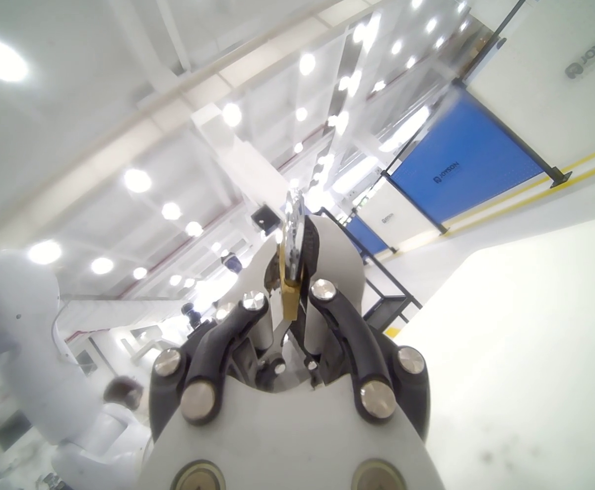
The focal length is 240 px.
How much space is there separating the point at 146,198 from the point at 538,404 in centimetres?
410.7

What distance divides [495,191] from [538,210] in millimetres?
654

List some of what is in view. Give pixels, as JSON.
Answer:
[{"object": "thin brass strip", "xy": [289, 297]}]

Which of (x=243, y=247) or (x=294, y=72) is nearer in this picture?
(x=294, y=72)

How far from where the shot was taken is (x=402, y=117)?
5.42 meters

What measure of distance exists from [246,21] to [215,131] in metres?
1.45

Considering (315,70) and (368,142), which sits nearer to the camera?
(315,70)

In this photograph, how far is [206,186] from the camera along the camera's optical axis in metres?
4.11

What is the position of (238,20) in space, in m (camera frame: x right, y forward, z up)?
(-0.695, 2.620, 2.653)

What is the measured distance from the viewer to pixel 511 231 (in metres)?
1.82

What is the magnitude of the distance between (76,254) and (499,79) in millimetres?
5178

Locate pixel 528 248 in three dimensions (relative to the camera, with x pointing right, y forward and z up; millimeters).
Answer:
(458, 447, -8)

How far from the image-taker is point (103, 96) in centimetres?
225.7

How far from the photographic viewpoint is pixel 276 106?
3582 millimetres

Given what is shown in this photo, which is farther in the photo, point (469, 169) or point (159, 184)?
point (159, 184)

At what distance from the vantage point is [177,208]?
4.04 meters

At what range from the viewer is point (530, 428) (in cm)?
21.0

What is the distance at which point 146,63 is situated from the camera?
226.0 cm
